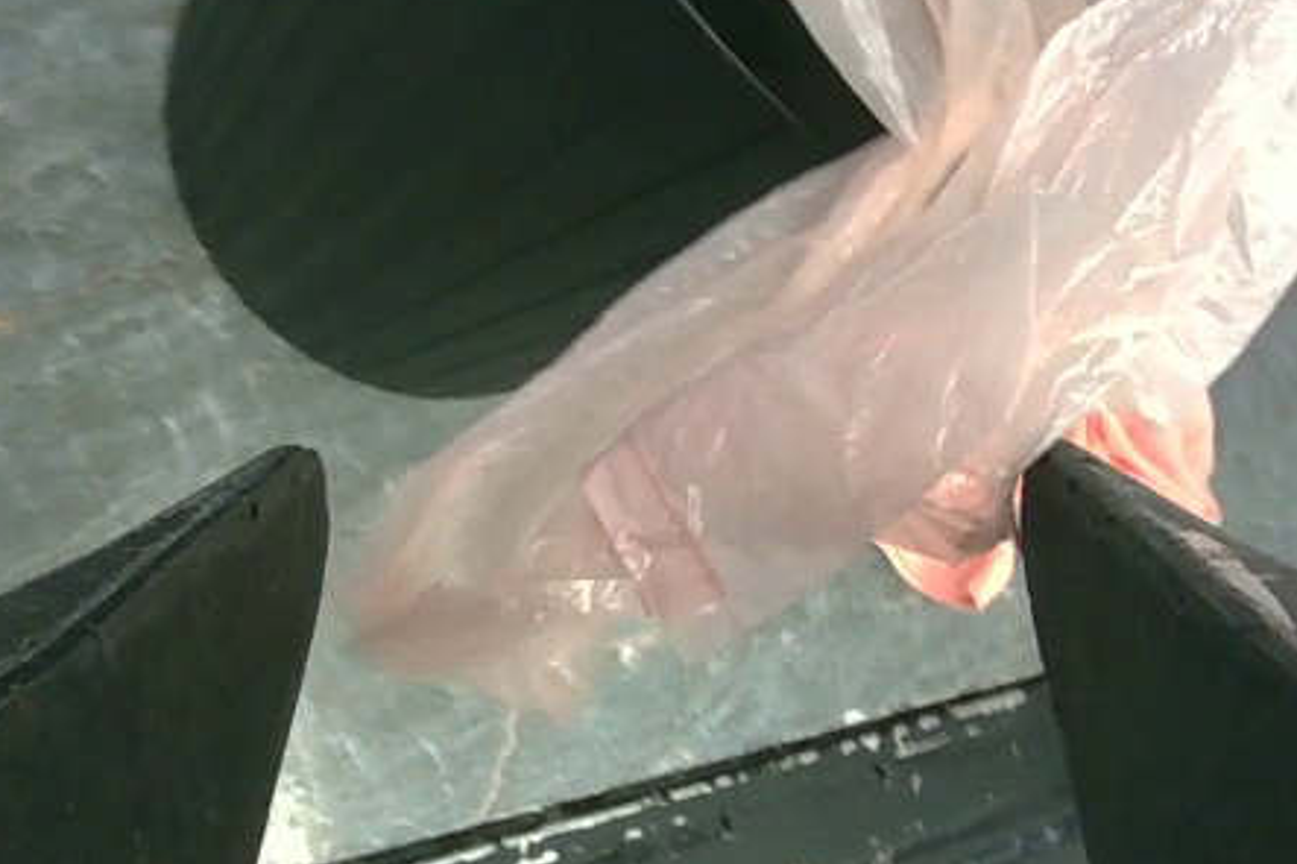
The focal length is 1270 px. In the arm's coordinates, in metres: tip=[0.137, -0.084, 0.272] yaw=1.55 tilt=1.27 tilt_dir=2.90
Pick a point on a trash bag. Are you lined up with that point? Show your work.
Trash bag: pixel (1005, 279)
Going straight down, the gripper lands at: (667, 472)
Offset right in the image ≈ 0.022 m
Offset up in the image ≈ 0.018 m
Image right, in the arm's axes = (cos(yaw), sin(yaw)) = (cos(1.55), sin(1.55)) = (0.021, 1.000)
Image up, in the arm's axes = (-sin(yaw), cos(yaw)) = (-1.000, 0.021)
Move = offset right · image right + offset up · image up = 0.022 · (0.021, 1.000) + 0.018 · (-1.000, 0.021) = (-0.018, 0.022) m
New position = tip + move = (0.137, -0.084) + (-0.018, 0.022) = (0.119, -0.062) m
Length of the move = √((-0.018)² + 0.022²) = 0.028 m
Lined up (within 0.02 m)? 0.028 ≥ 0.02, so no
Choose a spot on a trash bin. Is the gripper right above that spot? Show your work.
Trash bin: pixel (505, 77)
Going straight down, the gripper lands at: (667, 472)
Offset right in the image ≈ 0.008 m (as if seen from straight overhead; perspective puts the point's pixel left of the landing spot)
Offset up in the image ≈ 0.085 m
Image right, in the arm's axes = (cos(yaw), sin(yaw)) = (cos(1.55), sin(1.55)) = (0.021, 1.000)
Image up, in the arm's axes = (-sin(yaw), cos(yaw)) = (-1.000, 0.021)
Move = offset right · image right + offset up · image up = 0.008 · (0.021, 1.000) + 0.085 · (-1.000, 0.021) = (-0.085, 0.010) m
New position = tip + move = (0.137, -0.084) + (-0.085, 0.010) = (0.052, -0.074) m
Length of the move = √((-0.085)² + 0.010²) = 0.086 m
Lined up (within 0.02 m)? 0.086 ≥ 0.02, so no
